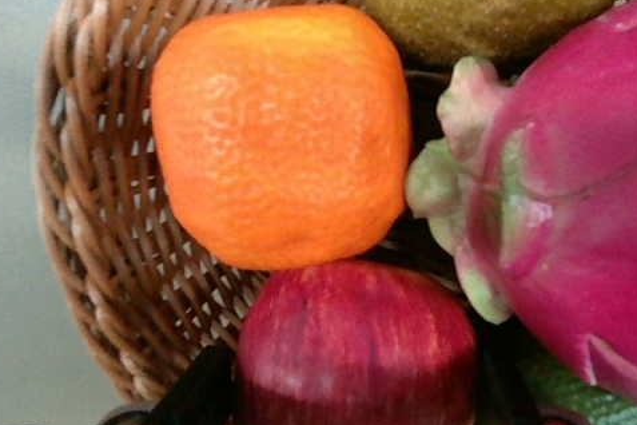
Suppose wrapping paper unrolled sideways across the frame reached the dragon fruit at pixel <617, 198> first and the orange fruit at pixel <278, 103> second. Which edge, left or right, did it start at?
Right.
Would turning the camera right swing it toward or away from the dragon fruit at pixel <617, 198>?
Toward.
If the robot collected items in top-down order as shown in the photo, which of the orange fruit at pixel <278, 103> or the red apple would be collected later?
The red apple.
